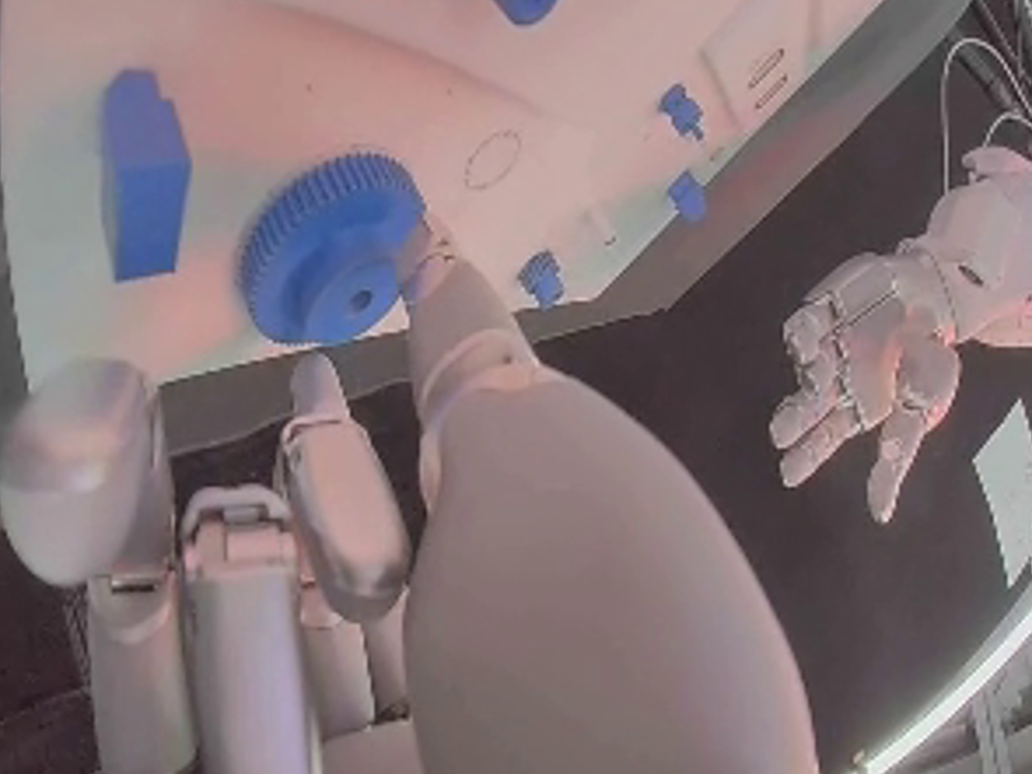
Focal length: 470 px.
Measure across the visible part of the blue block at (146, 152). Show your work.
Actual size ≈ 3.1 cm
Edge pixels: (146, 71), (146, 278)
Size in pixels = 278 - 71 = 207 px
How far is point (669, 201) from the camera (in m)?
0.299
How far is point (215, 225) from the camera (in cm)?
10.6
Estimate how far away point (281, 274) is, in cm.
11.6
